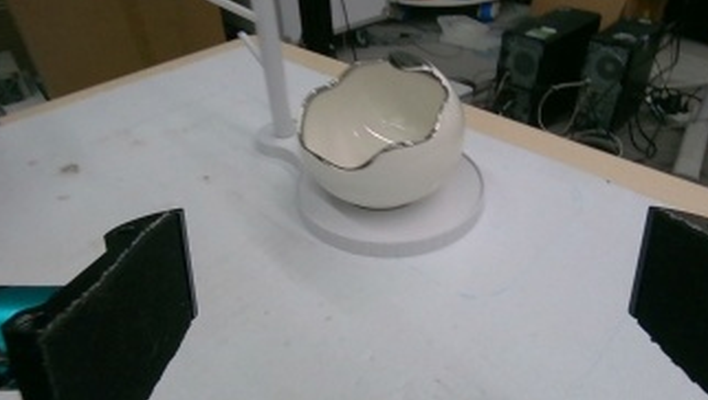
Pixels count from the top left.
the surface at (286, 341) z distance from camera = 30.9 cm
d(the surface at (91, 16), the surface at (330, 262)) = 187.1 cm
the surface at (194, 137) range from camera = 54.3 cm
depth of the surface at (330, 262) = 36.6 cm
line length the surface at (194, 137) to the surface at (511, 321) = 39.7 cm
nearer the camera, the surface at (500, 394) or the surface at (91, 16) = the surface at (500, 394)
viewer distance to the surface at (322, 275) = 35.5 cm
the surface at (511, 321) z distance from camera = 31.0 cm
